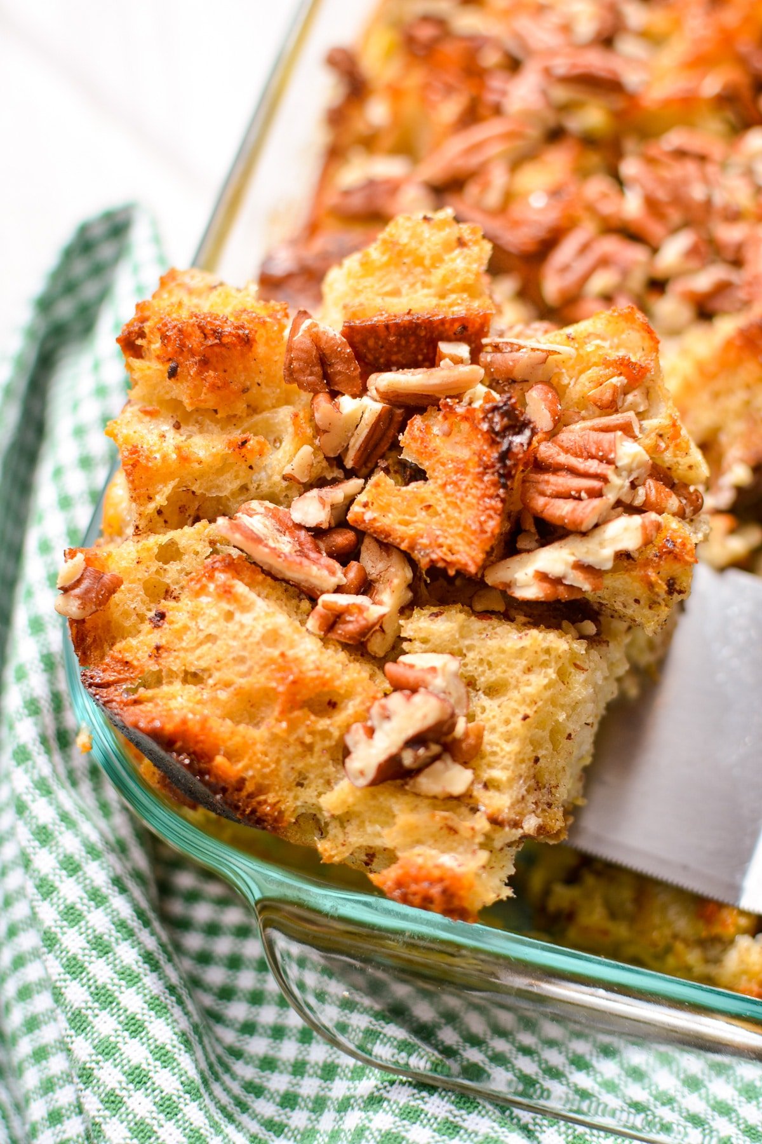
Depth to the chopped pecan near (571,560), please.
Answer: Along the camera's viewing axis, the chopped pecan near (571,560) is 8.9 inches out.
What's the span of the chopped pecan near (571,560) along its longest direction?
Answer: Tip to tip, the chopped pecan near (571,560) measures about 1.0 inches.
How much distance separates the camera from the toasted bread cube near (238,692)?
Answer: The distance between the lens and the toasted bread cube near (238,692) is 8.9 inches.
